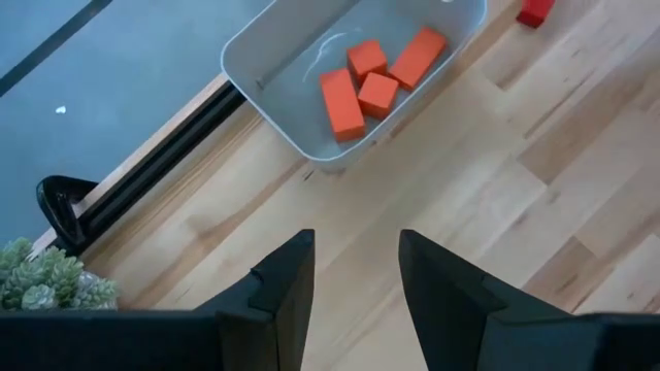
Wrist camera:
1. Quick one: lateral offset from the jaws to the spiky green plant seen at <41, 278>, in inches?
Left: 8.9 inches.
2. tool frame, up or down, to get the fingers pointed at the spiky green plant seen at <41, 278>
Down.
